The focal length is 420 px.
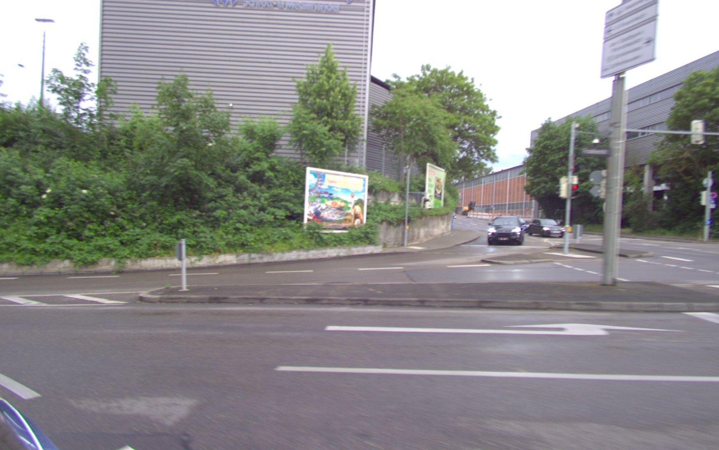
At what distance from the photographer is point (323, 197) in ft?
62.7

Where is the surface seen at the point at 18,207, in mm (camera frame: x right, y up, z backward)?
(-12034, 591, -14749)

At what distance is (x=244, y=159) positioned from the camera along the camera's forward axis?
20.1 m

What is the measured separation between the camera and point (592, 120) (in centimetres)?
873

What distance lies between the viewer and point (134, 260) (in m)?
14.7

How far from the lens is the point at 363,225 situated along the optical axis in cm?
2096

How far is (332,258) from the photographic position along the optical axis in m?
18.1

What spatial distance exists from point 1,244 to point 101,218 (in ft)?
9.94

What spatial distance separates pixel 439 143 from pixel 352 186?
8.27 metres

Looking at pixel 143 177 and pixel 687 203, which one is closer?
pixel 143 177

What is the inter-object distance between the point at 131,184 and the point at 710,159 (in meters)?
42.1

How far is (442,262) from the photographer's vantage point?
1627cm

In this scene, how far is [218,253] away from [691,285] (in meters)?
14.7

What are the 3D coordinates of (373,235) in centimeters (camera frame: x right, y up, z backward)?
(67, -52, -2063)

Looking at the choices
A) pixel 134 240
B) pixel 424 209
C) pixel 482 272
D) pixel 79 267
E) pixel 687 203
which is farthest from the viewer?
pixel 687 203

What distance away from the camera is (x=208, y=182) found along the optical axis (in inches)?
662

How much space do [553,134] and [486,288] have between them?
56937mm

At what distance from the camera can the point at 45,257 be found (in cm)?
1413

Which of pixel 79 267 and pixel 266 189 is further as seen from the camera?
pixel 266 189

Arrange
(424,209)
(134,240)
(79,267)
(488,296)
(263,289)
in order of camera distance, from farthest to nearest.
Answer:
(424,209), (134,240), (79,267), (263,289), (488,296)

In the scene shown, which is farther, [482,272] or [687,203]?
[687,203]

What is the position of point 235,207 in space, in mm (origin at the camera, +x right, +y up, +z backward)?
(-5254, 715, -17755)

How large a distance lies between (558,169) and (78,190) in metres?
60.5
